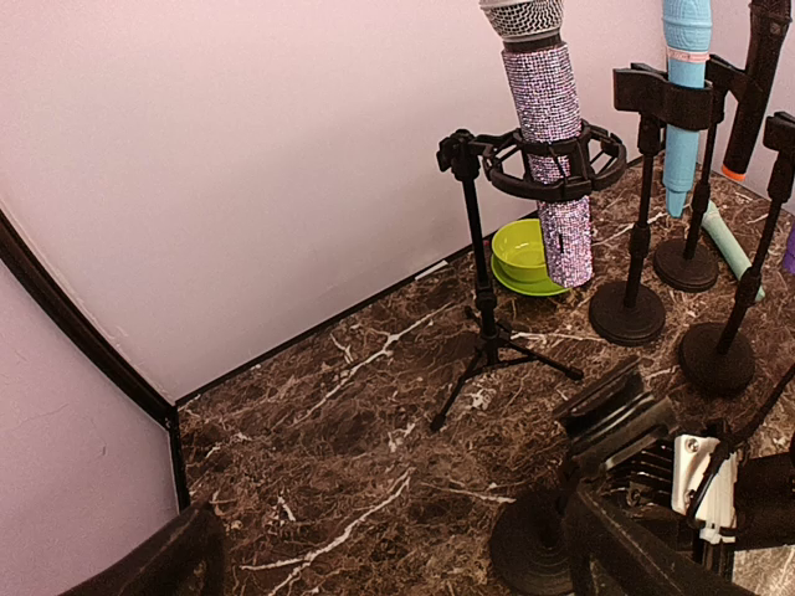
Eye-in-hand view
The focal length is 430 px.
In distance from the camera, the tripod stand near (460, 152) compared with the microphone near (537, 61) is farther.
Looking at the gripper, you'd find the microphone near (537, 61) off to the right in this shot.
Vertical direction in the photo, the tripod stand near (460, 152) to the microphone near (537, 61): up.
Best lateral move for the gripper to line up with the tripod stand near (460, 152): right.
